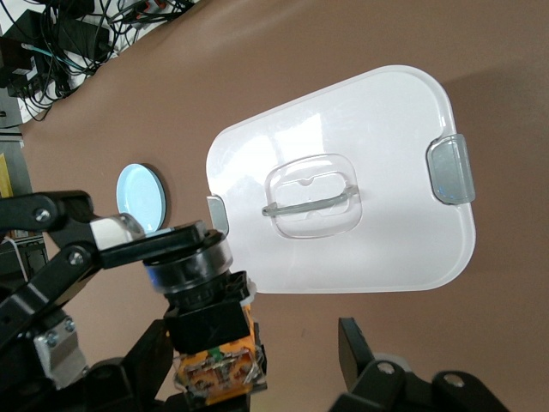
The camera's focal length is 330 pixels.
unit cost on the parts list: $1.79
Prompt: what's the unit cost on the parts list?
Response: The unit cost is $1.79.

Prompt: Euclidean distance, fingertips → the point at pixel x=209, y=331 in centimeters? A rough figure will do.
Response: 4

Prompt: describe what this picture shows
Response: A white lidded container with grey side clips and a light blue round object sit on a brown surface, with black robot arm parts in the foreground and cables in the corner.

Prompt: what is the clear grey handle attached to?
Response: the top of the white lid

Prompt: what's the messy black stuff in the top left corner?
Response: a tangle of cables

